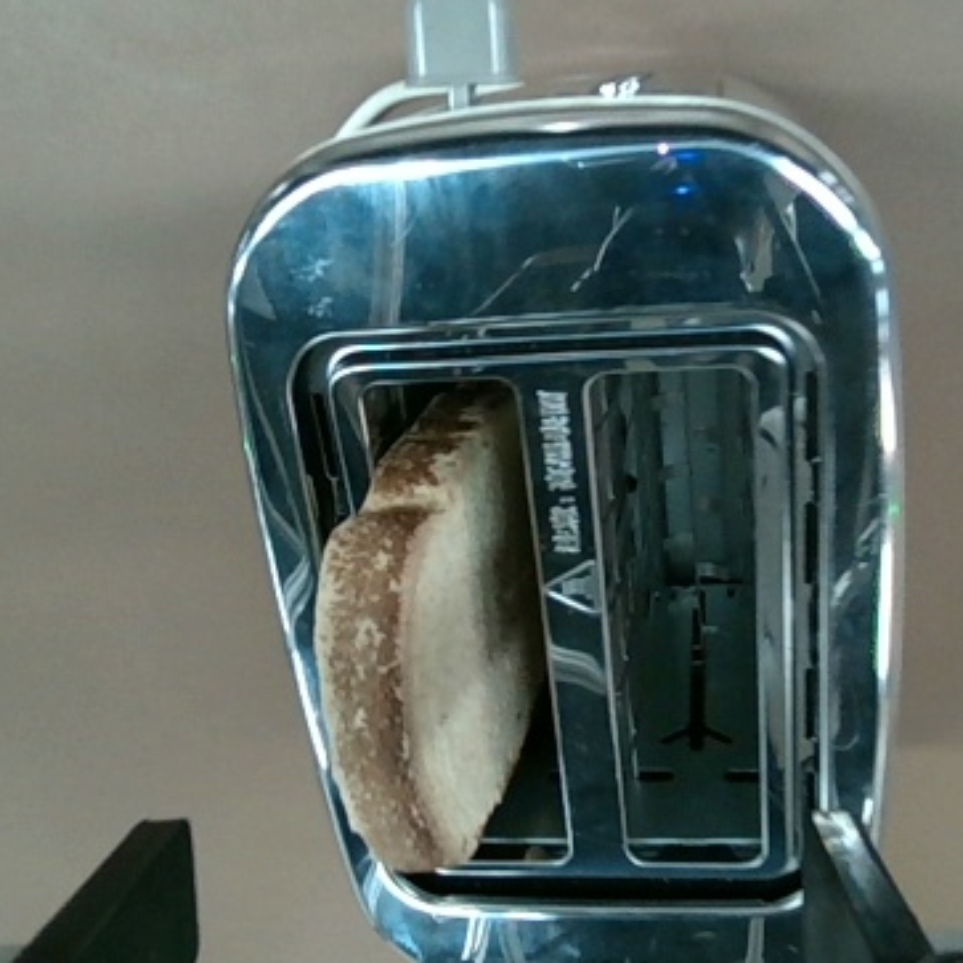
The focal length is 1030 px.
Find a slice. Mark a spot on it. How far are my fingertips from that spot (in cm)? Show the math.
Where the fingertips would meet: at (506, 834), depth ≈ 16.4 cm
Slice: at (431, 640), depth ≈ 22.4 cm
Forward = object depth − fingertip depth = 22.4 − 16.4 = 6.0 cm
Right of the fingertips ≈ -2.0 cm
Down from the fingertips ≈ -2.0 cm
Straight-line distance = √(forward² + right² + down²) = √(6.0² + (-2.0)² + (-2.0)²) = 6.6 cm
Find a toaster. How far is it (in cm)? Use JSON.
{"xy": [635, 250], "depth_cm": 21.2}
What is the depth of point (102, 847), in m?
0.548
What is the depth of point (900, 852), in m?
0.491
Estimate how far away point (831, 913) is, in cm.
13.8
